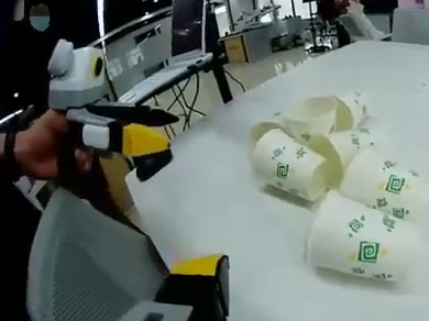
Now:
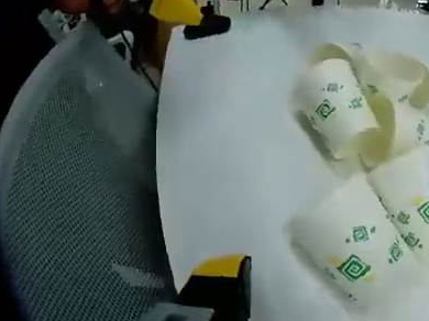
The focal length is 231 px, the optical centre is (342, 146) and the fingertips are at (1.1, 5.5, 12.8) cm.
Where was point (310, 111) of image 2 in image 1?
[273, 179]
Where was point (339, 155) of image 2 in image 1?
[313, 197]
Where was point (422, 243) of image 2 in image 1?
[407, 209]
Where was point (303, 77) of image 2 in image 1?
[253, 158]
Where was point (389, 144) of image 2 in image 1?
[340, 165]
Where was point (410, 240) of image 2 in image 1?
[397, 213]
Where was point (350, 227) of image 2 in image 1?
[345, 225]
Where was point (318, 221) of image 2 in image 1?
[320, 235]
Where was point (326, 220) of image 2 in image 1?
[325, 230]
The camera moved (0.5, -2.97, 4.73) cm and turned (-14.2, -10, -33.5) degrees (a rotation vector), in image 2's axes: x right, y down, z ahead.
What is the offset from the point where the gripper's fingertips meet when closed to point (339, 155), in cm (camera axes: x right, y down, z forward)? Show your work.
Match in image 1: (313, 197)
Lens distortion: small
Without the rotation = (313, 197) rotated by (14.2, 10, 33.5) degrees = (345, 129)
Disparity in y = 129 - 155 = -26 px
Pixels from centre = 129 - 146 = -17 px
Depth = (focal length * move down - pixels from centre * move ahead) / disparity = (231 * (-2.97) - (-17) * 4.73) / (-26) = (-686.07 - (-80.41)) / (-26) = -605.66 / (-26) = 23.3 cm
Right of the camera = (x - centre x) * depth / focal length = (339 - 342) * 23.3 / 231 = -0.3 cm
Down from the camera = (y - centre y) * depth / focal length = (155 - 146) * 23.3 / 231 = 0.9 cm
Offset = (right, down, depth) - fingertips = (-0.3, 0.9, 23.3) - (1.1, 5.5, 12.8) = (-1.4, -4.6, 10.5) cm
Between the fingers? no
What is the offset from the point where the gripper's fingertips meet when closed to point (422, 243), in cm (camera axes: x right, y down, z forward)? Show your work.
Match in image 1: (407, 209)
Lens distortion: too large to triangulate
Depth by eye ≈ 15.9 cm
Right of the camera ≈ 6.2 cm
Down from the camera ≈ 7.5 cm
Offset = (right, down, depth) - fingertips = (6.2, 7.5, 15.9) - (1.1, 5.5, 12.8) = (5.1, 2.0, 3.1) cm
Between the fingers? no
